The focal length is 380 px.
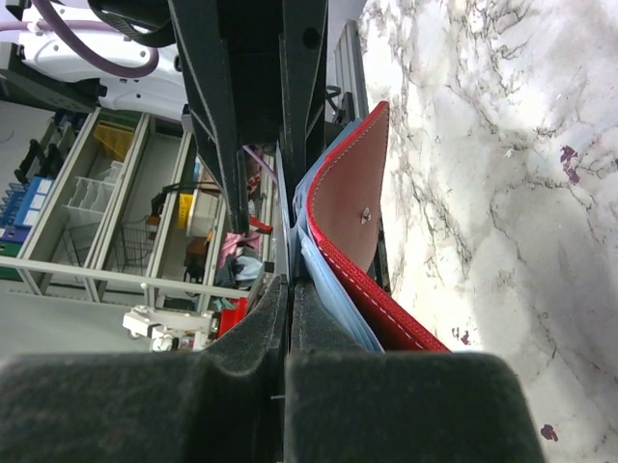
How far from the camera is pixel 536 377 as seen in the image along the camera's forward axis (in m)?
0.208

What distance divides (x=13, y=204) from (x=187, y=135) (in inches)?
46.39

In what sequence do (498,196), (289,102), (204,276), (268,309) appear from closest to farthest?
(268,309)
(289,102)
(498,196)
(204,276)

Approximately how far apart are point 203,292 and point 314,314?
7.265ft

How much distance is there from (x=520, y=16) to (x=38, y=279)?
258.4cm

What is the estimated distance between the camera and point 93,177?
8.198ft

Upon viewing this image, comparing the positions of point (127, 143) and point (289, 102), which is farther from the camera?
point (127, 143)

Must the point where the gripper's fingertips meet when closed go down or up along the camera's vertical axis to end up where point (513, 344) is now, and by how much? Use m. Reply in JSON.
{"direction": "down", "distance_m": 0.048}

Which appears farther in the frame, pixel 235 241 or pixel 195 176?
pixel 195 176

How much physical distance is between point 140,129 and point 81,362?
3.040 metres

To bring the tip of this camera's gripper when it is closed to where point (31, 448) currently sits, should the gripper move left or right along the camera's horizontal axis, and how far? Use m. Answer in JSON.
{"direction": "left", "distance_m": 0.016}

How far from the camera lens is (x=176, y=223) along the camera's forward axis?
2446mm

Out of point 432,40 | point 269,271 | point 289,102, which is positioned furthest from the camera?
point 269,271

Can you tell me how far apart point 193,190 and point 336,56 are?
6.361 ft

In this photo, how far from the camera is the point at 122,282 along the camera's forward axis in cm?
207.0

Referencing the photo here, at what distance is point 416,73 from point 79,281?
2.402 m

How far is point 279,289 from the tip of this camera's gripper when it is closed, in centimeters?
2.4

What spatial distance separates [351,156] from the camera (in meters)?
0.159

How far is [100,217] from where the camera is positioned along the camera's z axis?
7.463 feet

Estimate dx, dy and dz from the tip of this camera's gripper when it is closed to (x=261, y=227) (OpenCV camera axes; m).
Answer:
(-0.145, -0.040, 0.973)

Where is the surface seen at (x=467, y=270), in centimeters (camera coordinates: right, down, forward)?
(11.5, 2.7, 27.8)

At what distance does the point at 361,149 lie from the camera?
165 millimetres

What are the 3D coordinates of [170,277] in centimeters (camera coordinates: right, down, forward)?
(-91.1, 27.7, 242.7)

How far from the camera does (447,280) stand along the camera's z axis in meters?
0.299

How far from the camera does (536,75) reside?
0.805 feet

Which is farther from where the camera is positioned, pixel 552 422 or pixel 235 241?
pixel 235 241

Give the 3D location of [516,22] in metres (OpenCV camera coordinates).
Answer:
(0.149, -0.154, 0.272)
